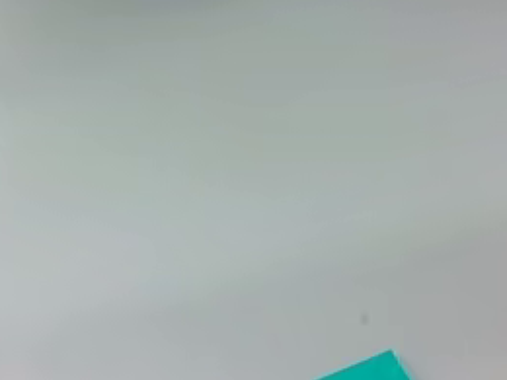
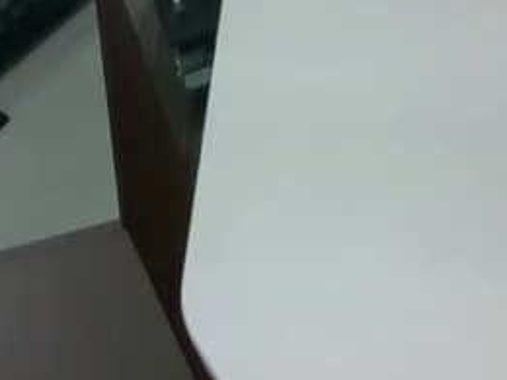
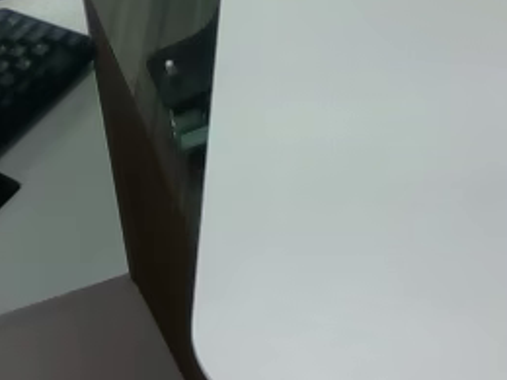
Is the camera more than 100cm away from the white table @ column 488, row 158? No.
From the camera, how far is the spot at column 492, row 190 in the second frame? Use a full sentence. From where the picture was taken, the spot at column 492, row 190 in the second frame is about 39.6cm away.
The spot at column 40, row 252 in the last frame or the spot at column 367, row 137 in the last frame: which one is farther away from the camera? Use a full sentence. Of the spot at column 40, row 252 in the last frame and the spot at column 367, row 137 in the last frame, the more distant from the viewpoint is the spot at column 40, row 252 in the last frame.
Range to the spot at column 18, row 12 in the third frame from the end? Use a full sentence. The z-distance from the camera to the spot at column 18, row 12 in the third frame from the end is 67.6cm.
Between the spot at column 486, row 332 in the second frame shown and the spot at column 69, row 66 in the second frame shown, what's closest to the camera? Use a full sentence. In the depth comparison of the spot at column 486, row 332 in the second frame shown and the spot at column 69, row 66 in the second frame shown, the closer one is the spot at column 486, row 332 in the second frame shown.
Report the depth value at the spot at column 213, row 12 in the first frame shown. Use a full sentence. As far as I can tell, the spot at column 213, row 12 in the first frame shown is 63.2cm from the camera.
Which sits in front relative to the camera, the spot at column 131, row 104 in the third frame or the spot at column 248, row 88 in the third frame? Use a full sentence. Measured from the camera, the closer of the spot at column 131, row 104 in the third frame and the spot at column 248, row 88 in the third frame is the spot at column 248, row 88 in the third frame.
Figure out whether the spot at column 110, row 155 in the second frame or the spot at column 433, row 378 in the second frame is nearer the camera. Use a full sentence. Between the spot at column 433, row 378 in the second frame and the spot at column 110, row 155 in the second frame, the one that comes first in depth is the spot at column 433, row 378 in the second frame.
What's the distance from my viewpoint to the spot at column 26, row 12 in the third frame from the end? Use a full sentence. The camera is separated from the spot at column 26, row 12 in the third frame from the end by 67.3cm.
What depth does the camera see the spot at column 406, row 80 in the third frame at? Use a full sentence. The spot at column 406, row 80 in the third frame is at a depth of 51.3cm.
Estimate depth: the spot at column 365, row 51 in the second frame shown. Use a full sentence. The distance between the lens and the spot at column 365, row 51 in the second frame shown is 44.9cm.
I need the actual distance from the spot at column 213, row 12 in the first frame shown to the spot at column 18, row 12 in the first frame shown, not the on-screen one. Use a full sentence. The segment joining the spot at column 213, row 12 in the first frame shown and the spot at column 18, row 12 in the first frame shown has a length of 12.3cm.
